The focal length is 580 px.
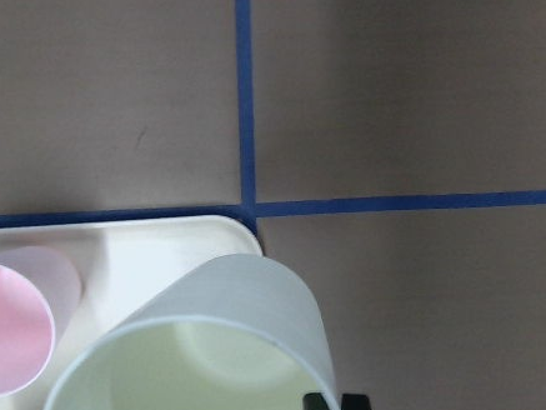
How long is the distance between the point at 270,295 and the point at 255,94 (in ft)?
0.746

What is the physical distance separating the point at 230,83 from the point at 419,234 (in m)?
0.165

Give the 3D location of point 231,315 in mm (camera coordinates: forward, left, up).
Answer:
(151, 11, -29)

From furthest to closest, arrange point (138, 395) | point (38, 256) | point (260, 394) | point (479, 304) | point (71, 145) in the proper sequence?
point (479, 304), point (71, 145), point (38, 256), point (260, 394), point (138, 395)

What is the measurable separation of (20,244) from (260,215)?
0.159m

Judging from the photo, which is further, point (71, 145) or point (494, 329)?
point (494, 329)

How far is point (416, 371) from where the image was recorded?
418 mm

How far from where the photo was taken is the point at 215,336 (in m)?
0.223

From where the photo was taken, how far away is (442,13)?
37.9 centimetres

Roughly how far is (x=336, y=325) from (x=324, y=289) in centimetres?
2.9

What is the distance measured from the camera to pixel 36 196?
39.0 centimetres

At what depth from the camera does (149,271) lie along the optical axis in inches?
15.73

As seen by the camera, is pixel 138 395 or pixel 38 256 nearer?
pixel 138 395

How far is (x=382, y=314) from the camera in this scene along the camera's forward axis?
1.347ft

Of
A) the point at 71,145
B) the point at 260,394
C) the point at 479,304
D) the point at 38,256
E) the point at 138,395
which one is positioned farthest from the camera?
the point at 479,304

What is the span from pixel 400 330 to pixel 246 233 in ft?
0.438

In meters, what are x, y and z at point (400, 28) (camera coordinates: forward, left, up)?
(0.380, -0.084, 0.116)

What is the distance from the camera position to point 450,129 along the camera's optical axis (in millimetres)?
391

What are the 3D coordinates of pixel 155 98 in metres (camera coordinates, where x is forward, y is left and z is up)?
(0.383, 0.076, 0.069)

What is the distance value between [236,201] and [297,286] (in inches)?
7.47

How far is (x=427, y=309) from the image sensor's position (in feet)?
1.348

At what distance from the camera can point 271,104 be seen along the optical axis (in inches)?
15.17
